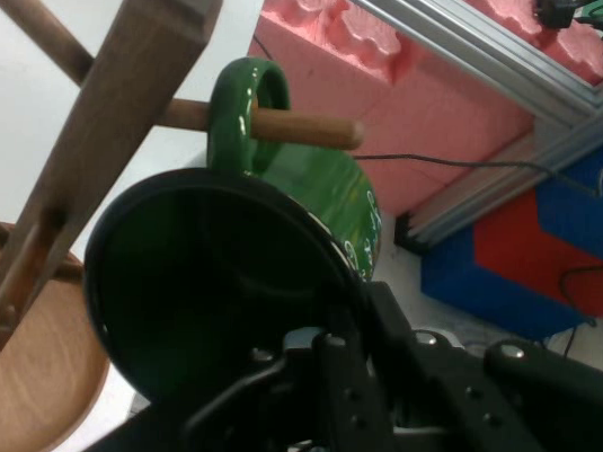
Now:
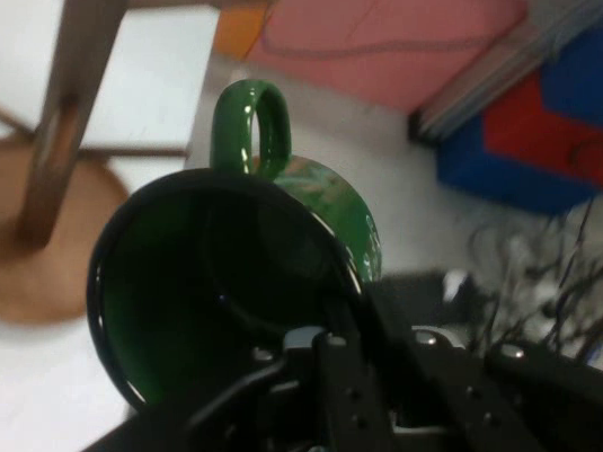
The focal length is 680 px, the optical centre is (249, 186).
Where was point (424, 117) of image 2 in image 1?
[412, 222]
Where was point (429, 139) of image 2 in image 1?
[416, 245]
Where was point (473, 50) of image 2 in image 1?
[471, 159]
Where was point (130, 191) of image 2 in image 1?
hidden
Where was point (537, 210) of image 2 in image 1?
[521, 330]
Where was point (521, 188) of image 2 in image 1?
[508, 306]
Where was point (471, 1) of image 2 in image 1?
[475, 111]
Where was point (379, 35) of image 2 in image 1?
[376, 134]
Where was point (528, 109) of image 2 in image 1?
[524, 227]
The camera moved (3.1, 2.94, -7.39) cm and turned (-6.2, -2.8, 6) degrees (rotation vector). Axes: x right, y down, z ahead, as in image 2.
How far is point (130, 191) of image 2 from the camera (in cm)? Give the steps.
In image 1: hidden, so can't triangulate
Depth ≈ 55.2 cm
